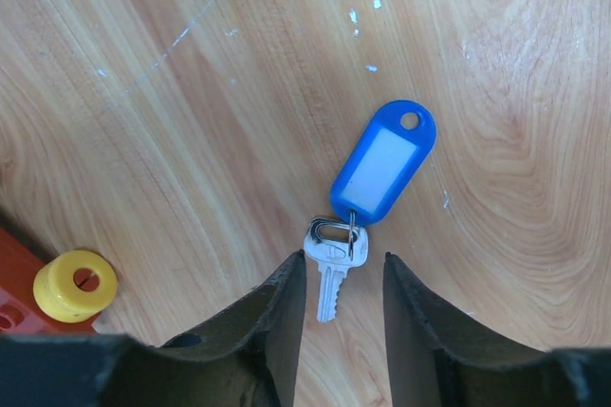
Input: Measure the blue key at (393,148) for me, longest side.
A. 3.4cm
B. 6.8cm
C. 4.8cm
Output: C
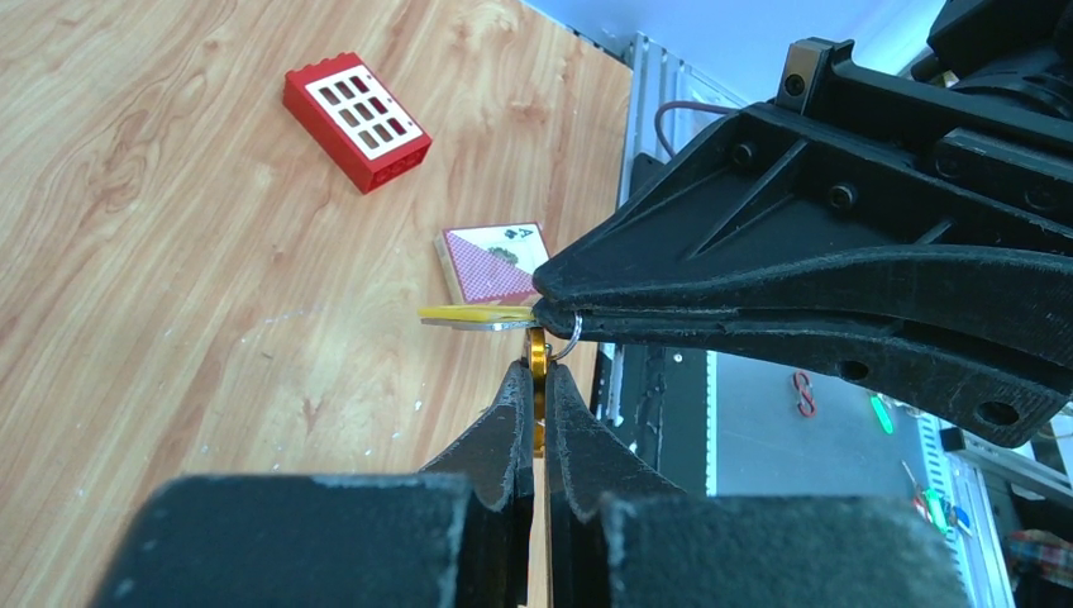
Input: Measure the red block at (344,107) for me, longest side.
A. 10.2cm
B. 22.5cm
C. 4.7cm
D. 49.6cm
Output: A
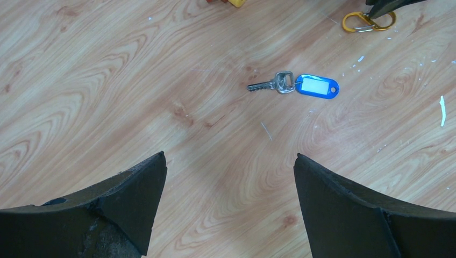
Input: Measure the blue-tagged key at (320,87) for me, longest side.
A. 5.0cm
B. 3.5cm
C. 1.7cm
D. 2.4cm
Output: A
